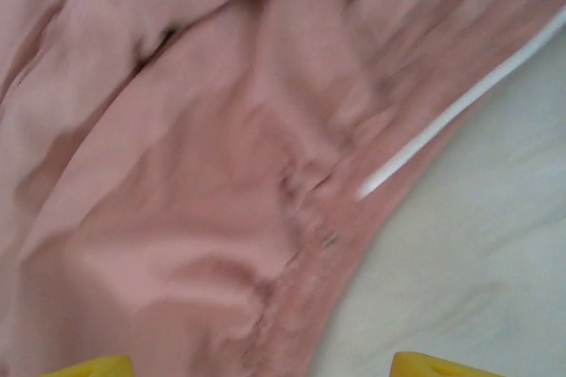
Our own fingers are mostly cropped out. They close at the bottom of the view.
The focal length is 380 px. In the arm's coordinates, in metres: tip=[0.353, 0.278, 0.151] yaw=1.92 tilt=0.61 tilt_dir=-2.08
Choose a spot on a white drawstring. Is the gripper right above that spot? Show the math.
White drawstring: pixel (450, 114)
Going straight down, the gripper lands at: (359, 290)
Gap right in the image ≈ 0.047 m
Gap up in the image ≈ 0.091 m
Image right, in the arm's axes = (cos(yaw), sin(yaw)) = (cos(1.92), sin(1.92)) = (-0.342, 0.940)
Image up, in the arm's axes = (-sin(yaw), cos(yaw)) = (-0.940, -0.342)
Move = gap right × image right + gap up × image up = 0.047 × (-0.342, 0.940) + 0.091 × (-0.940, -0.342) = (-0.102, 0.013) m
New position = tip + move = (0.353, 0.278) + (-0.102, 0.013) = (0.251, 0.291) m
Length of the move = √((-0.102)² + 0.013²) = 0.103 m
Lined up (within 0.02 m)? 0.103 ≥ 0.02, so no
